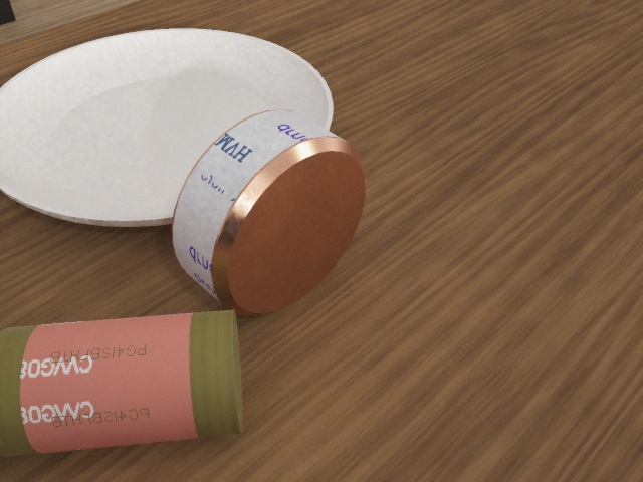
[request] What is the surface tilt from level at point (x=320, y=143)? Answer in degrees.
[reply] 47
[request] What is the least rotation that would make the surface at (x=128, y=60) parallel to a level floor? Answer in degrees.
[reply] 27
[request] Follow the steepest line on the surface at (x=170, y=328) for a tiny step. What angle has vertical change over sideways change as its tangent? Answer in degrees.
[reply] 12
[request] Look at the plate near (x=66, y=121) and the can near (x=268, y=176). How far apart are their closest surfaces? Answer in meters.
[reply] 0.017
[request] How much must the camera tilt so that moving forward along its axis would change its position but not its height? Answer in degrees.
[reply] 44
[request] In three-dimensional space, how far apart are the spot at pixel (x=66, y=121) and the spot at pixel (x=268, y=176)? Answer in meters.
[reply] 0.218
